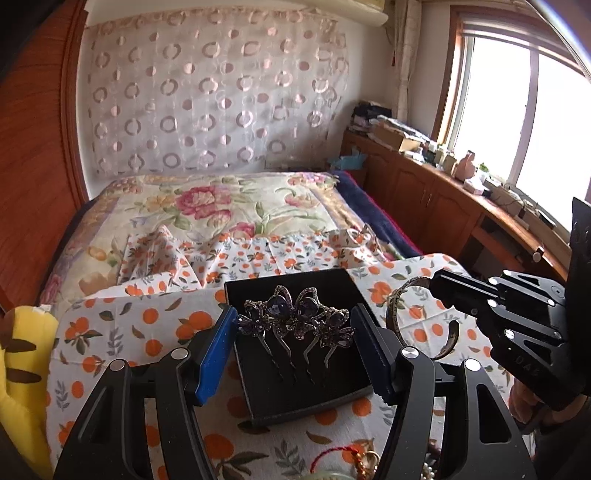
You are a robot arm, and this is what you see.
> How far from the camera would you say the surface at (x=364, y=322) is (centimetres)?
10.0 centimetres.
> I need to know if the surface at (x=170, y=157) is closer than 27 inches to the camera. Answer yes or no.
No.
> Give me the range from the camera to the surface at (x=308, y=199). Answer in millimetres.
1081 millimetres.
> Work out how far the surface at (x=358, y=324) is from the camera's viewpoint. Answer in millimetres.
105 millimetres.
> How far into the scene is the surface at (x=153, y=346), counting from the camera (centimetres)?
18.9 centimetres.
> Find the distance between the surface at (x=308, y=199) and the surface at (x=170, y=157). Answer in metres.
1.336 metres.
